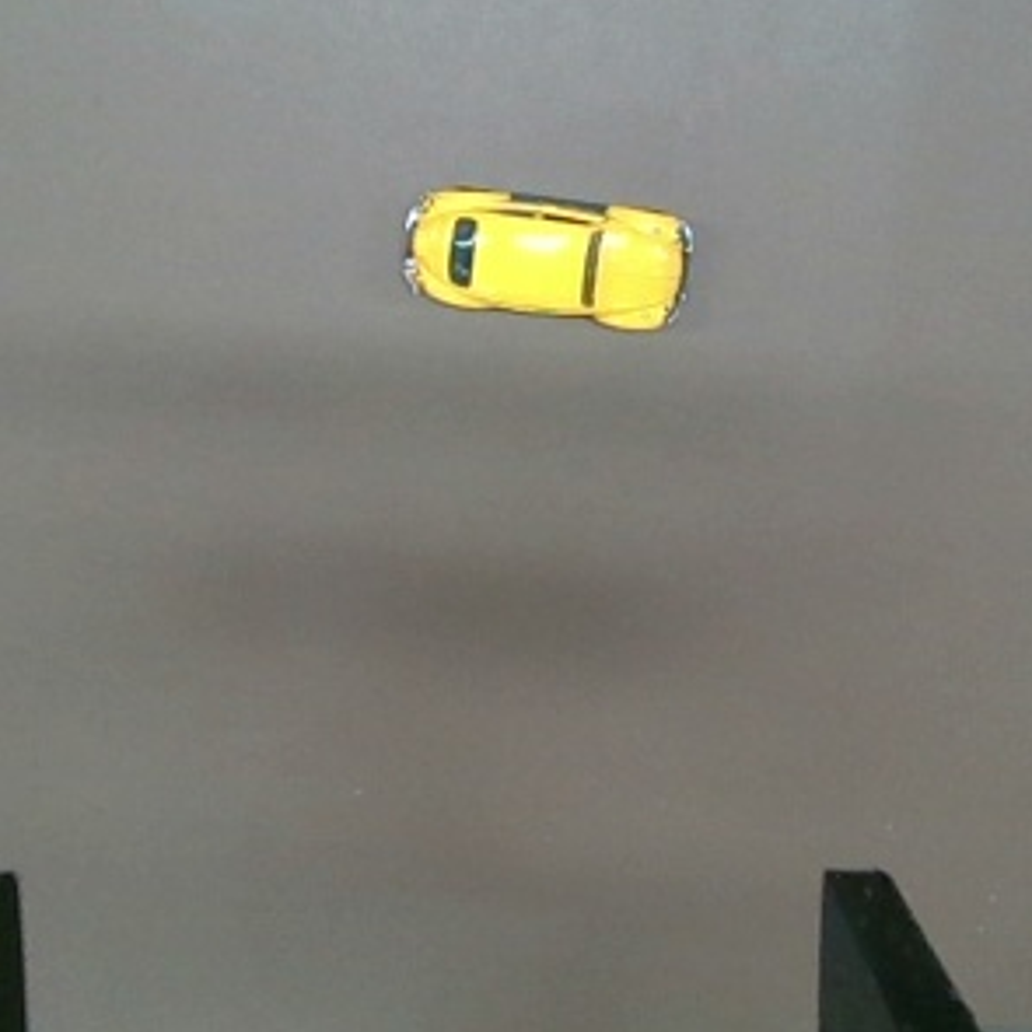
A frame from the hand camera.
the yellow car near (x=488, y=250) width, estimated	4.5 centimeters
